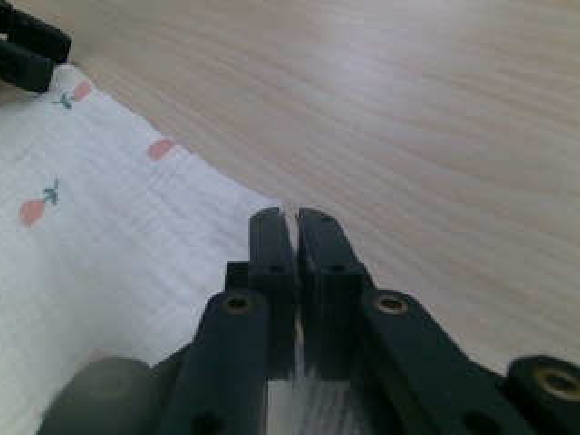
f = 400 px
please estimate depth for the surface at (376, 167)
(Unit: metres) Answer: about 0.179 metres
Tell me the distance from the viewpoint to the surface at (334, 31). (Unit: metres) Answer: about 0.245 metres
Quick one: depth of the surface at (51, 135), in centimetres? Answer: about 22.9 centimetres
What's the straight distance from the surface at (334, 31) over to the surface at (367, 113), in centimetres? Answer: about 7.8 centimetres
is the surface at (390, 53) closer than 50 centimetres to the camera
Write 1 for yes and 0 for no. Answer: 1
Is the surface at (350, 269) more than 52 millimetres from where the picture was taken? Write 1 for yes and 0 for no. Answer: 1
